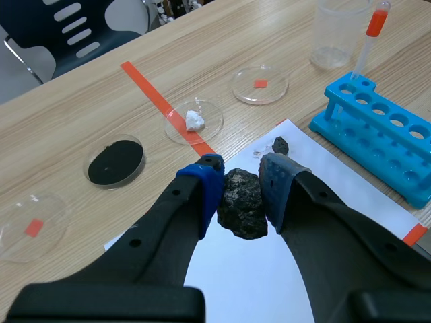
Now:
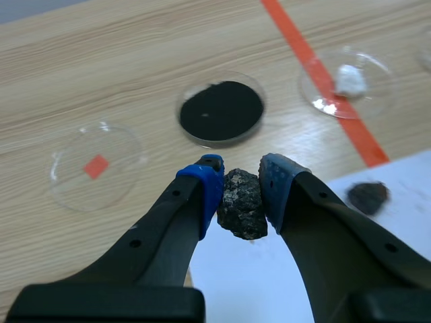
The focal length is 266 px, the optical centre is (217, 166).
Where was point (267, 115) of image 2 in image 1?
[148, 156]
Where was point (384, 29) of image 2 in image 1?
[212, 80]
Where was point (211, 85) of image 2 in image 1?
[106, 147]
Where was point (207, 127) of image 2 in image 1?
[108, 176]
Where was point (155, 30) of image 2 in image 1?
[58, 118]
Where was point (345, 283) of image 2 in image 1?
on the gripper
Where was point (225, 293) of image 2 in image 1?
hidden
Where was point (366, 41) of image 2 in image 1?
[203, 90]
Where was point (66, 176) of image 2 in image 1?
[11, 242]
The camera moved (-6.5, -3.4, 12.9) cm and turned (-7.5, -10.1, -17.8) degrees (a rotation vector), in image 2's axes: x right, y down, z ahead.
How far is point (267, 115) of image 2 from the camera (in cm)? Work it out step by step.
Same point in image 1: (148, 156)
Lens distortion: small
With the camera's turn undone = (148, 156) rotated by (7.5, 10.1, 17.8) degrees = (206, 109)
Disparity in x = 206 - 267 = -61 px
Pixels from centre = 206 - 217 = -11 px
Depth = (focal length * move right - pixels from centre * move ahead) / disparity = (266 * (-6.5) - (-11) * 12.9) / (-61) = (-1729 - (-141.9)) / (-61) = -1587.1 / (-61) = 26.0 cm
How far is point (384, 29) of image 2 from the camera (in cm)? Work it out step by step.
Same point in image 1: (212, 80)
Lens distortion: small
With the camera's turn undone = (212, 80) rotated by (7.5, 10.1, 17.8) degrees = (294, 48)
Disparity in x = 294 - 384 = -90 px
Pixels from centre = 294 - 217 = 77 px
Depth = (focal length * move right - pixels from centre * move ahead) / disparity = (266 * (-6.5) - 77 * 12.9) / (-90) = (-1729 - 993.3) / (-90) = -2722.3 / (-90) = 30.2 cm
